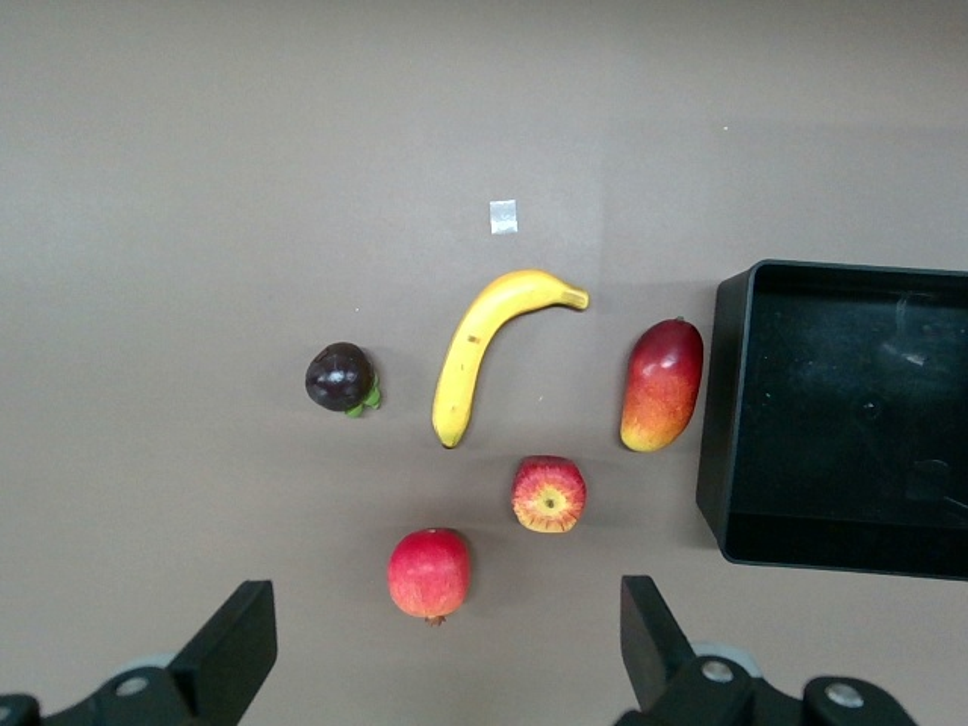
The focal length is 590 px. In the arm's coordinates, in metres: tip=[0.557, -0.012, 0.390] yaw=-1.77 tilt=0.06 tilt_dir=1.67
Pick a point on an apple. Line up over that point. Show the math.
Apple: pixel (548, 495)
Going straight down, the gripper lands at: (502, 390)
Error right in the image ≈ 0.039 m
Error up in the image ≈ -0.084 m
Image right, in the arm's axes = (cos(yaw), sin(yaw)) = (cos(-1.77), sin(-1.77)) = (-0.198, -0.980)
Image up, in the arm's axes = (-sin(yaw), cos(yaw)) = (0.980, -0.198)
Move = error right × image right + error up × image up = 0.039 × (-0.198, -0.980) + (-0.084) × (0.980, -0.198) = (-0.090, -0.022) m
New position = tip + move = (0.557, -0.012) + (-0.090, -0.022) = (0.467, -0.034) m
Distance to move = √((-0.090)² + (-0.022)²) = 0.093 m
Lined up before moving (within 0.02 m)? 0.093 ≥ 0.02, so no
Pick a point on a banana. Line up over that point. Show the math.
Banana: pixel (468, 353)
Going straight down, the gripper lands at: (502, 390)
Error right in the image ≈ -0.029 m
Error up in the image ≈ 0.039 m
Image right, in the arm's axes = (cos(yaw), sin(yaw)) = (cos(-1.77), sin(-1.77)) = (-0.198, -0.980)
Image up, in the arm's axes = (-sin(yaw), cos(yaw)) = (0.980, -0.198)
Move = error right × image right + error up × image up = -0.029 × (-0.198, -0.980) + 0.039 × (0.980, -0.198) = (0.044, 0.021) m
New position = tip + move = (0.557, -0.012) + (0.044, 0.021) = (0.601, 0.009) m
Distance to move = √(0.044² + 0.021²) = 0.049 m
Lined up before moving (within 0.02 m)? 0.049 ≥ 0.02, so no
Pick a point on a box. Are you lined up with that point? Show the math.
Box: pixel (723, 410)
Going straight down, the gripper lands at: (502, 390)
Error right in the image ≈ 0.185 m
Error up in the image ≈ -0.010 m
Image right, in the arm's axes = (cos(yaw), sin(yaw)) = (cos(-1.77), sin(-1.77)) = (-0.198, -0.980)
Image up, in the arm's axes = (-sin(yaw), cos(yaw)) = (0.980, -0.198)
Move = error right × image right + error up × image up = 0.185 × (-0.198, -0.980) + (-0.010) × (0.980, -0.198) = (-0.046, -0.179) m
New position = tip + move = (0.557, -0.012) + (-0.046, -0.179) = (0.511, -0.191) m
Distance to move = √((-0.046)² + (-0.179)²) = 0.185 m
Lined up (within 0.02 m)? 0.185 ≥ 0.02, so no
